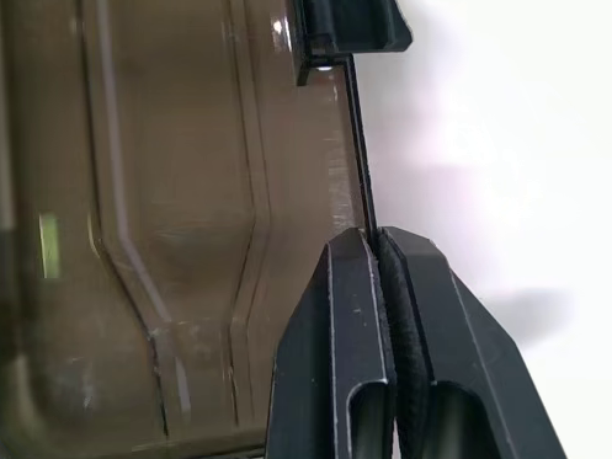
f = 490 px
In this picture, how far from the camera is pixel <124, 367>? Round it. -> approx. 0.11 m
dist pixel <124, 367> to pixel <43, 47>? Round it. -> approx. 0.08 m
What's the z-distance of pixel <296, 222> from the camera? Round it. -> approx. 0.12 m
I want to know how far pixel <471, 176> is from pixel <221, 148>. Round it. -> approx. 0.08 m
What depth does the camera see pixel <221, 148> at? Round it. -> approx. 0.12 m
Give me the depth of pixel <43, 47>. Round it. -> approx. 0.12 m
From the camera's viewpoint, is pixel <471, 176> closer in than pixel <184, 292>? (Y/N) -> N
